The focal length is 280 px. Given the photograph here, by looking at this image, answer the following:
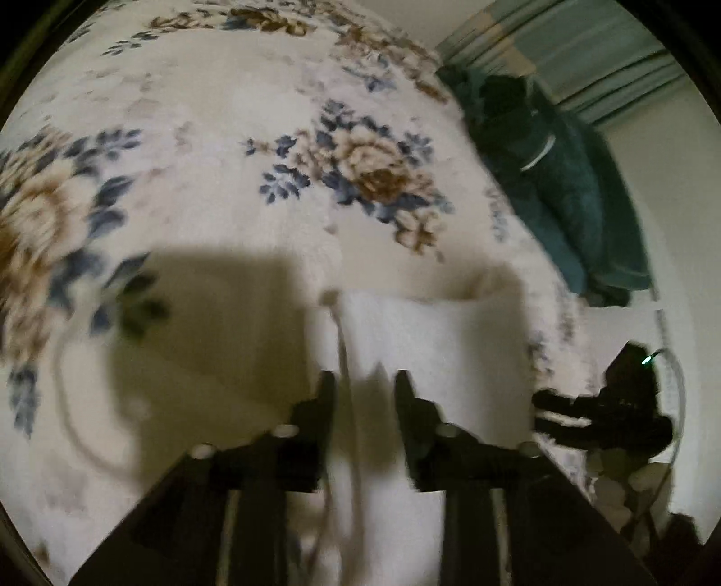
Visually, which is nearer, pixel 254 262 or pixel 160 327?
pixel 160 327

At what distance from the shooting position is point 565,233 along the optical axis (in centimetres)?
48.9

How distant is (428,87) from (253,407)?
57.9cm

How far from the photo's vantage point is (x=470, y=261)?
295 mm

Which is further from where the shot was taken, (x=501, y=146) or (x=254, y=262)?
(x=501, y=146)

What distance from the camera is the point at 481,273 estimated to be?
30.1 centimetres

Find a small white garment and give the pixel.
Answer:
(433, 352)

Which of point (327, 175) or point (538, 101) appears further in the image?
point (538, 101)

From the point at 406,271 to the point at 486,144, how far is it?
15.02 inches

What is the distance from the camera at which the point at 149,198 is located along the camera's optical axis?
118 millimetres

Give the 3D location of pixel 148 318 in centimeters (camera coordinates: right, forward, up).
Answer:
(-10.6, 10.8, -0.7)

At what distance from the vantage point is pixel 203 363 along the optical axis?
4.76 inches

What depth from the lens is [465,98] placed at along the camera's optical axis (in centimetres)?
47.2

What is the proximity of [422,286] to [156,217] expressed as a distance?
20.7cm

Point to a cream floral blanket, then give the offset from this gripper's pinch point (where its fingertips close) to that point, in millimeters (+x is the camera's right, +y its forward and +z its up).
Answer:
[216,180], offset (-92, 17, 113)

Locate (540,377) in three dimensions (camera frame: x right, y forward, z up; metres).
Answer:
(0.268, 0.350, -0.111)

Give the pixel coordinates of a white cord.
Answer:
(345, 361)

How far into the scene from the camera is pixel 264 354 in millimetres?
143

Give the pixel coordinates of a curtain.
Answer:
[586, 50]

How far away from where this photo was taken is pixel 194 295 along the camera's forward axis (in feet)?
0.419

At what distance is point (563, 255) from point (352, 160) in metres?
0.552
